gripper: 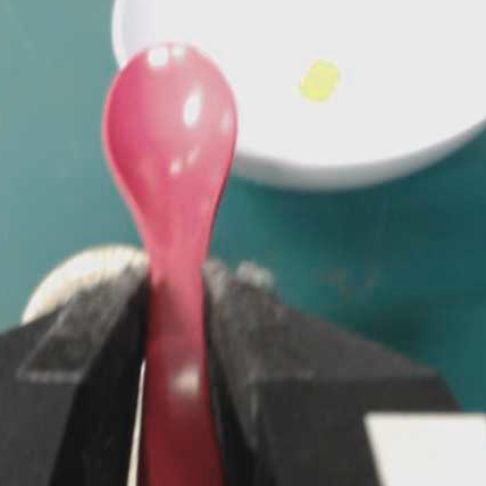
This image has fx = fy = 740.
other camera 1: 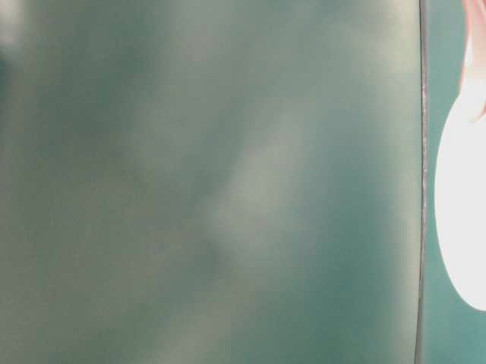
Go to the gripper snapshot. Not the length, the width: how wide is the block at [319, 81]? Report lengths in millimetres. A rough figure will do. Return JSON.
{"result_mm": 14}

